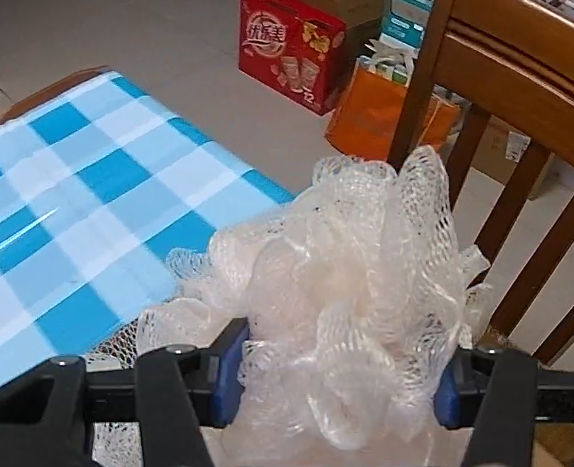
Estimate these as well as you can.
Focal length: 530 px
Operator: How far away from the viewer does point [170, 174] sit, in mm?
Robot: Approx. 466 mm
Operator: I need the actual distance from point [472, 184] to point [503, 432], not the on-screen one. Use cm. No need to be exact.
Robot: Approx. 159 cm
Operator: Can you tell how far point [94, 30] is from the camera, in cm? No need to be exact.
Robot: Approx. 208 cm
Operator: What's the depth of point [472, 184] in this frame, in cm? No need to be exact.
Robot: Approx. 156 cm
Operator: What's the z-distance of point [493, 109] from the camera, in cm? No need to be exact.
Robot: Approx. 58 cm
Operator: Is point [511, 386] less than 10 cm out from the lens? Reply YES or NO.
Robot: YES
